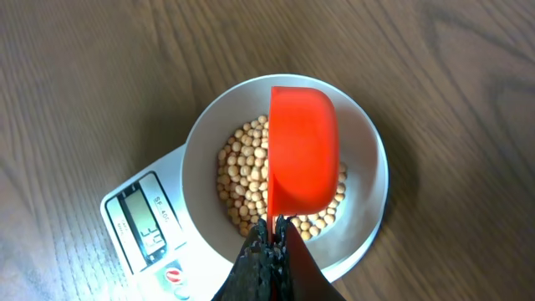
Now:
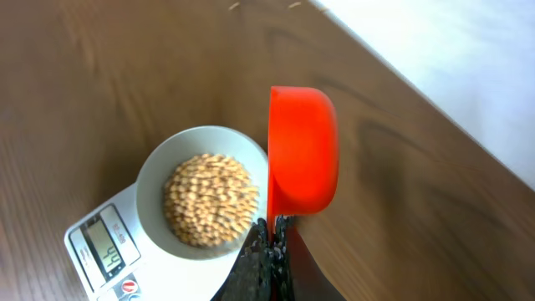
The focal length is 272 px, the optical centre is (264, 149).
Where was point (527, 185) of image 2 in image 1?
out of view
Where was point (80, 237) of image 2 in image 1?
[118, 209]
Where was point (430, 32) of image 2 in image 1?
out of view
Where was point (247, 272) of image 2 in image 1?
on the gripper
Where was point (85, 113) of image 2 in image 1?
[123, 54]
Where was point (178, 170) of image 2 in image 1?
[238, 135]
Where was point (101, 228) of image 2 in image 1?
[141, 200]
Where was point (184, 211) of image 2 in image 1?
[245, 192]
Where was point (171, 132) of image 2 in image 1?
[226, 82]
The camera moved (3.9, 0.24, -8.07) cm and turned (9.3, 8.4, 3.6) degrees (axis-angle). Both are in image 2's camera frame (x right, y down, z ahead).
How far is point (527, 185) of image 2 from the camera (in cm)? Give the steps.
Match in image 1: out of view, so can't triangulate
Depth ≈ 32.9 cm
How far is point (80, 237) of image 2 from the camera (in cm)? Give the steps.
Match in image 1: (118, 209)
Lens distortion: small
Corrected for the turn = (118, 209) rotated by (-9.3, -8.4, -3.6) degrees = (57, 278)
Shift in y = 278 - 237 = 41 px
Pixels from centre = 278 - 149 = 129 px
Depth = (focal length · move down - pixels from centre · move ahead) / shift = (272 · 0.24 - 129 · (-8.07)) / 41 = (65.28 - (-1041.03)) / 41 = 1106.31 / 41 = 27.0 cm
